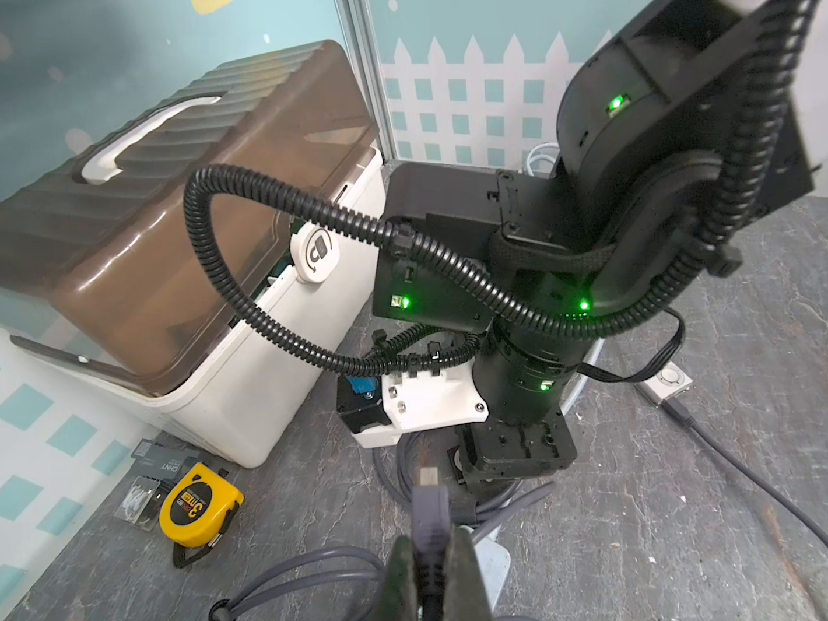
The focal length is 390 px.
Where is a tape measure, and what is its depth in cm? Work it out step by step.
Pixel: (203, 504)
Edges: (167, 498), (220, 537)
Apparent size = √((220 − 167)² + (537 − 498)²) = 66 px
Physical size ≈ 5.7 cm
Depth = focal length × physical size ÷ apparent size = 390 × 5.7 ÷ 66 = 33.7 cm
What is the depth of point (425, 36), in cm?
58.5
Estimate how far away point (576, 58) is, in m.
0.526
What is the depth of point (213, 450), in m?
0.346
